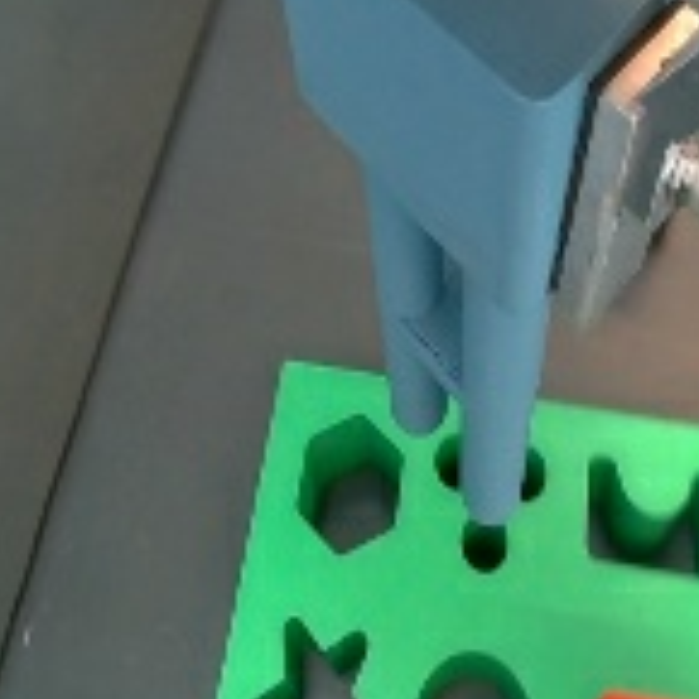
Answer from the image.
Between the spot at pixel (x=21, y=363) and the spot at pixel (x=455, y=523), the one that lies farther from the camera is the spot at pixel (x=21, y=363).
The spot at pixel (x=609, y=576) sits 337 mm from the camera.
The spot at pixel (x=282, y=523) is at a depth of 364 mm.
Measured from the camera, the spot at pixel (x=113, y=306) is 477 mm away.
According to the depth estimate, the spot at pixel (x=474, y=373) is 185 mm from the camera.
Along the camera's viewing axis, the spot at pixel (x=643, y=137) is 114 mm out.
